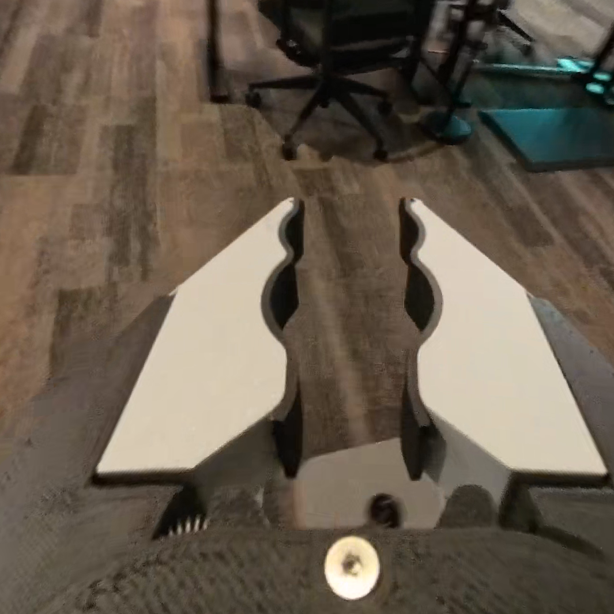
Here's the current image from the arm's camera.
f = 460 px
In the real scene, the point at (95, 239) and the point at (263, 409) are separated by 5.1 ft, point to point.
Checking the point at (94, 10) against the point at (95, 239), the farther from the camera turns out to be the point at (94, 10).
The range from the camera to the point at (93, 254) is 4.8 ft.
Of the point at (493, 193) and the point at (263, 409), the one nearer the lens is the point at (263, 409).
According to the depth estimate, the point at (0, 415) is 3.8 ft from the camera.
